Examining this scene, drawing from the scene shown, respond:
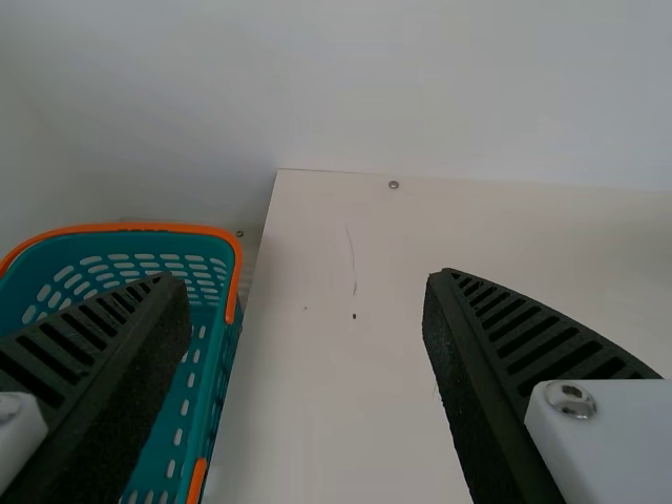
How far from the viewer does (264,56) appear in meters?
0.52

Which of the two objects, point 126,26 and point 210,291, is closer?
point 126,26

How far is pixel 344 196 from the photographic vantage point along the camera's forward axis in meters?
0.64

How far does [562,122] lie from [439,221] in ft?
0.70

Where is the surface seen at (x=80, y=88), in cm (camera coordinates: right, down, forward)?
(-36.7, -22.5, 58.1)

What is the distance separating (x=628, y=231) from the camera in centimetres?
58.9

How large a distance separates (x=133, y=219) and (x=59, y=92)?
28.4 cm

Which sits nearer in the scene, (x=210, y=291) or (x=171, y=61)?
(x=171, y=61)

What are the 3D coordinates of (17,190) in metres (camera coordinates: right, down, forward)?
(-0.466, -0.080, 0.592)

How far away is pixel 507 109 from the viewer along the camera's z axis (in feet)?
1.81

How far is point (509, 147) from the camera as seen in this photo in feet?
1.97

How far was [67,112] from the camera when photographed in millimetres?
615

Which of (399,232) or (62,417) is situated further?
(399,232)

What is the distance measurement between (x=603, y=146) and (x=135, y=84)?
66.9 cm

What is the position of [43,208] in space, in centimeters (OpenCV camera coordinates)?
(-46.0, -5.8, 63.8)

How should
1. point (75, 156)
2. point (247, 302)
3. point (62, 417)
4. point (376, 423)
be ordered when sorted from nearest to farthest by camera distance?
point (62, 417) → point (376, 423) → point (247, 302) → point (75, 156)

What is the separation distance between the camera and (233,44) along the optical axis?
514 mm

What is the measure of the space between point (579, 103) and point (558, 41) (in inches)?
3.86

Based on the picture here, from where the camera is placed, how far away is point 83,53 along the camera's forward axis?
1.764 feet

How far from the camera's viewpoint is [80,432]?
0.223 feet

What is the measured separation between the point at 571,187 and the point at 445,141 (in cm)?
22.3

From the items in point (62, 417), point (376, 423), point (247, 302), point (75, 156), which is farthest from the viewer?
point (75, 156)

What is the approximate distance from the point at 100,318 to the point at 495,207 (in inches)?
23.95
